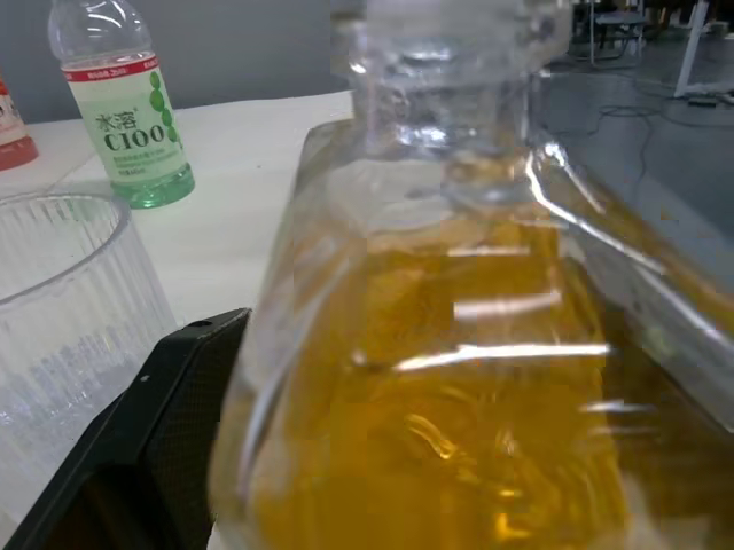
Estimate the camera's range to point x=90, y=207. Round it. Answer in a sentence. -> Point x=90, y=207 appears at a camera distance of 14 centimeters.
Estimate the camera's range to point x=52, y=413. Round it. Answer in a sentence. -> Point x=52, y=413 appears at a camera distance of 11 centimeters.
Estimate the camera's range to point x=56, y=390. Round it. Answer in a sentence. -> Point x=56, y=390 appears at a camera distance of 10 centimeters.
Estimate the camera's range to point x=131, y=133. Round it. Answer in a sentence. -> Point x=131, y=133 appears at a camera distance of 32 centimeters.
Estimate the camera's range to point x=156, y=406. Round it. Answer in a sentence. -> Point x=156, y=406 appears at a camera distance of 6 centimeters.
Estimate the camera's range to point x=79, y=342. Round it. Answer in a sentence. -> Point x=79, y=342 appears at a camera distance of 10 centimeters.
